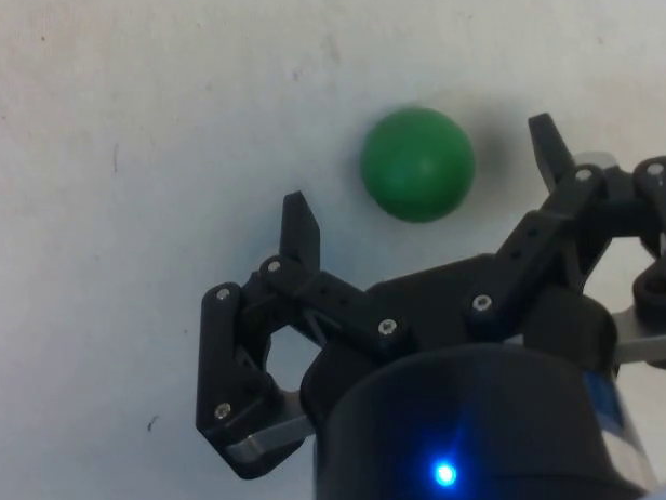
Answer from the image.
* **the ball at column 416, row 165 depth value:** 239 millimetres
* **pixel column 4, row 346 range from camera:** 341 millimetres
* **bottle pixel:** can't see any bottle
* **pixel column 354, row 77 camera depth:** 257 millimetres
